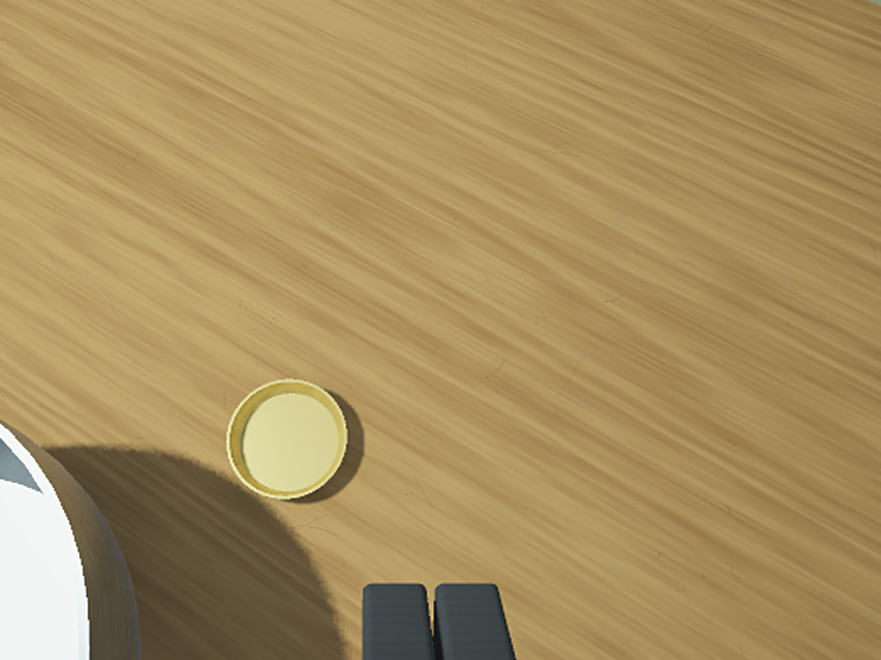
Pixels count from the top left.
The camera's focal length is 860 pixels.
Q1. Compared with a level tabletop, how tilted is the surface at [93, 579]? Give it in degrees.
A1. 90°.

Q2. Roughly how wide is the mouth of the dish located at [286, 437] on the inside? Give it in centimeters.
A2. 6.3 cm.

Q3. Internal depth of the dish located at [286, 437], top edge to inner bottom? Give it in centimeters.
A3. 0.9 cm.

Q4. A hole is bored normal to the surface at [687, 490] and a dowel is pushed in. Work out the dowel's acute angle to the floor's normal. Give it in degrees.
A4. 0°.

